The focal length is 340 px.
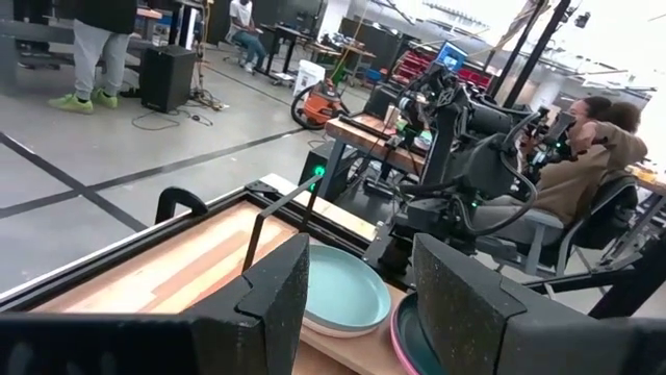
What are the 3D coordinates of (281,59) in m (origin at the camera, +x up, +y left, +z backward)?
(2.028, 0.839, -5.227)

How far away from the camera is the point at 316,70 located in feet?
15.635

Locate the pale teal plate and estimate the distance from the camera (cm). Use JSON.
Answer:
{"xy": [343, 292], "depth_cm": 53.9}

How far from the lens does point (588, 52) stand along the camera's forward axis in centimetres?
355.1

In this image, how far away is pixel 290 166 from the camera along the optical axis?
3269 mm

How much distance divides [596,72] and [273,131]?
358.1cm

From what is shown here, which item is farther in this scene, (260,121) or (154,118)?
(260,121)

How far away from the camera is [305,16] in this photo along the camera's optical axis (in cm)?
455.7

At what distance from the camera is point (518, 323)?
0.186ft

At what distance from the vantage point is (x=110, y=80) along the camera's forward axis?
9.955 ft

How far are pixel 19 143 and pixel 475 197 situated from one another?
2.840 meters

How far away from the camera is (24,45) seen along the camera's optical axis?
302.9 cm

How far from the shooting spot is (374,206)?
8.621 ft

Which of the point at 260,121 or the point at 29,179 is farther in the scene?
the point at 260,121

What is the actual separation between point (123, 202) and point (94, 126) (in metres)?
1.110

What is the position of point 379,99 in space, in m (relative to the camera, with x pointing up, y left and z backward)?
(0.594, -0.286, -2.201)

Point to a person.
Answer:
(593,156)

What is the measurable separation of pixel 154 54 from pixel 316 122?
6.719 ft

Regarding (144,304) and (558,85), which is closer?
(144,304)
